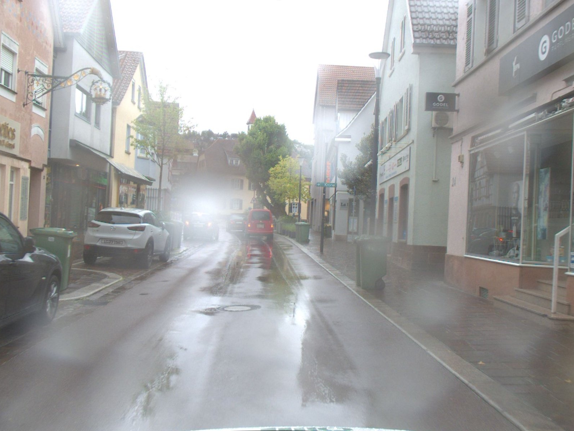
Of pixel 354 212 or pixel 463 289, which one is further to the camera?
pixel 354 212

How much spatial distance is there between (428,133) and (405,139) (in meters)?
2.14

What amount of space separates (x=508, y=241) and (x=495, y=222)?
1047mm

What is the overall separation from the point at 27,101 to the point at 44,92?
1956 mm

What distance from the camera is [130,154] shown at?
33.1 meters

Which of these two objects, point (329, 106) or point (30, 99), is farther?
point (329, 106)

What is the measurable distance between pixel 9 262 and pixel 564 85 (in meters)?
7.87

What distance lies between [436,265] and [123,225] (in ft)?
29.9

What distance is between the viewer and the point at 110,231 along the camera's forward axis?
15.1 meters

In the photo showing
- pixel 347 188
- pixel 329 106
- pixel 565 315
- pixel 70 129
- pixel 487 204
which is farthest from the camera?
pixel 329 106

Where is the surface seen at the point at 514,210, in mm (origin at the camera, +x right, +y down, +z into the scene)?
(5040, -102, 12898)

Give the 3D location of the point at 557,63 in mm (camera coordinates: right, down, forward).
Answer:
(4098, -2195, 8848)

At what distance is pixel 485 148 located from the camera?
12.0 m

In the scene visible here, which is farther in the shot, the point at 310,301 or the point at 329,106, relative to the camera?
the point at 329,106

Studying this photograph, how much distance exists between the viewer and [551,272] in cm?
961

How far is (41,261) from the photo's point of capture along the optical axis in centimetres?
707

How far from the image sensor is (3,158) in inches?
692

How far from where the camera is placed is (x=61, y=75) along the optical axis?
22.4 metres

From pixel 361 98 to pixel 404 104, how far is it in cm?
2228

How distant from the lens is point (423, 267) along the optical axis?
17351 mm

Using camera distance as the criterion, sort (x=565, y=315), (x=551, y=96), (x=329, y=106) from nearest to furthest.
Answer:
(x=565, y=315) → (x=551, y=96) → (x=329, y=106)

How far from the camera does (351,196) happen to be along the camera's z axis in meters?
37.9

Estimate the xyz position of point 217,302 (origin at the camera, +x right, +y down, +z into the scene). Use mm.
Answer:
(-1225, 1458, 10156)
